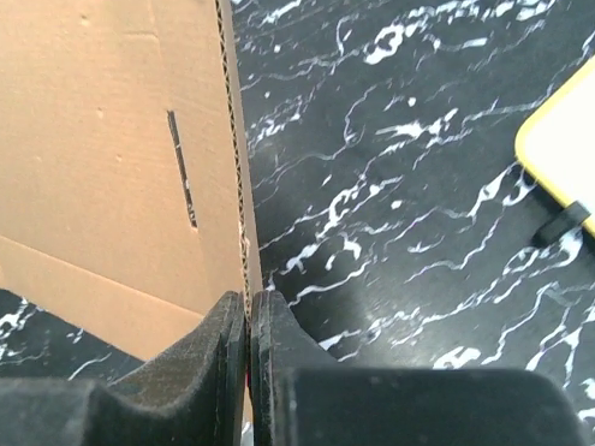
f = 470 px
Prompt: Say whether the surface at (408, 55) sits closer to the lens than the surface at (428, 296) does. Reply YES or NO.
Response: NO.

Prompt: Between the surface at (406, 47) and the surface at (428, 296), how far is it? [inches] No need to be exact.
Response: 8 in.

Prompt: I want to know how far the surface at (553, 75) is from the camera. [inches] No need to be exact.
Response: 15 in.

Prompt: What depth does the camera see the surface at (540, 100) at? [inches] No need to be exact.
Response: 15 in.

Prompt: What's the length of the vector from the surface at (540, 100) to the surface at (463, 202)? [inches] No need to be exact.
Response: 4 in.

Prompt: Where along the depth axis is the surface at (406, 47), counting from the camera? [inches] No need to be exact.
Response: 16 in.

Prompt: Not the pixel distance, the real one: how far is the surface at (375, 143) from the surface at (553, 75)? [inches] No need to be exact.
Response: 6 in.

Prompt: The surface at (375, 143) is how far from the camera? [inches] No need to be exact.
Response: 15 in.

